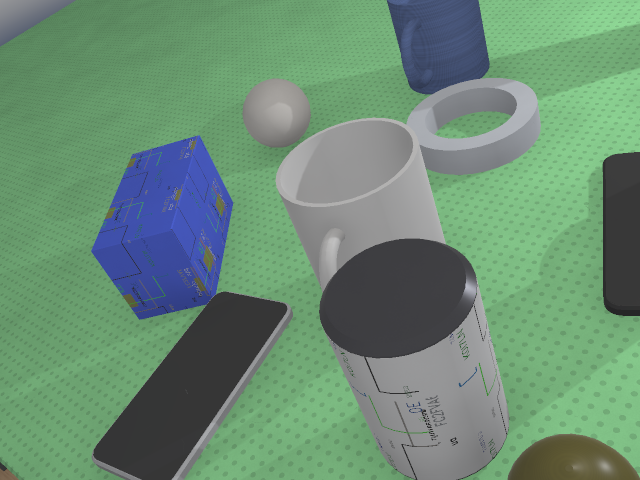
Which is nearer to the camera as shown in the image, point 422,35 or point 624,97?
point 624,97

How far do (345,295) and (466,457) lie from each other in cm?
10.3

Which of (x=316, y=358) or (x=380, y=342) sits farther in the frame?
(x=316, y=358)

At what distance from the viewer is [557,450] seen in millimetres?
281

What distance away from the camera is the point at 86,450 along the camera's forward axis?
1.454 feet

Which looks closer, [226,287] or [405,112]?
[226,287]

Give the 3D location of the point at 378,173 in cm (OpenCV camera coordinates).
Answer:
(4.0, -4.5, 45.8)

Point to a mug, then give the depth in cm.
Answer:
(352,174), 46.0 cm

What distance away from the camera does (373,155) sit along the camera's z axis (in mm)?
449

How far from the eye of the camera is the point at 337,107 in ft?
2.270

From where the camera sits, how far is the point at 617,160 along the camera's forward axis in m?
0.481

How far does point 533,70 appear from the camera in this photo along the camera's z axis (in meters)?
0.625

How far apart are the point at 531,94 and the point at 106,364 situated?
0.397 m

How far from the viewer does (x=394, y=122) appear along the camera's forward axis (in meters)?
0.418

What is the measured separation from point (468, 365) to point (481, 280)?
0.510ft

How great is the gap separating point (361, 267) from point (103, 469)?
8.92 inches

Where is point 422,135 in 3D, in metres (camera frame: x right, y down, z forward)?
(0.085, -0.086, 0.557)

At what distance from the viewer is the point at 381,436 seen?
1.106ft
